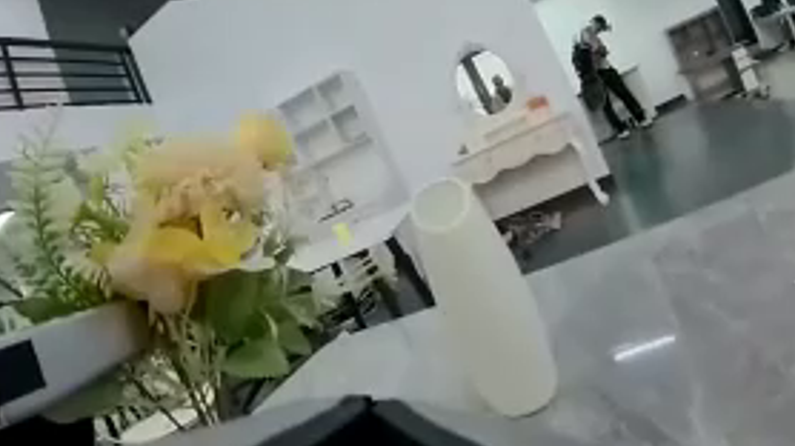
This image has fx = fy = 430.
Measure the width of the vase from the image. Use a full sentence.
From the image, the width of the vase is estimated at 7.3 centimetres.
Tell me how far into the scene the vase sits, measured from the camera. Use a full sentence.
The scene depth at the vase is 33.2 centimetres.
